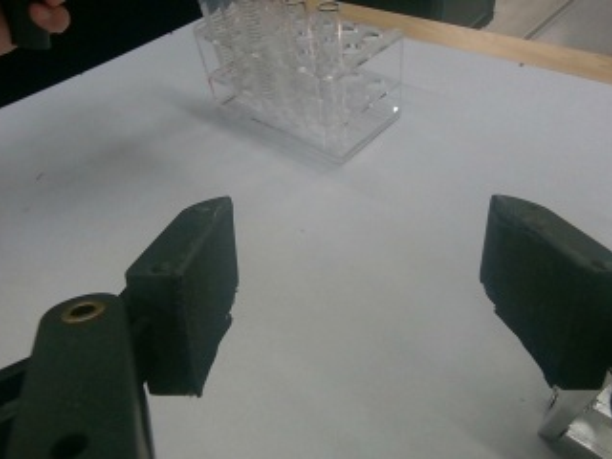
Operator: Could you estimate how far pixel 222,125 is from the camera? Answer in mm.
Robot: Around 376 millimetres.
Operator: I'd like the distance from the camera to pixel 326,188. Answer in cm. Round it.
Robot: Roughly 30 centimetres.
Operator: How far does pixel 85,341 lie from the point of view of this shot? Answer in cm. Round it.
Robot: It's 6 centimetres away.
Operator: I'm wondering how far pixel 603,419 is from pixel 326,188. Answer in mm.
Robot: 208 millimetres
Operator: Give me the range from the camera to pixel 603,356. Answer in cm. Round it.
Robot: 7 centimetres.
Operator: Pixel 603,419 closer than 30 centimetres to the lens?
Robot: Yes.
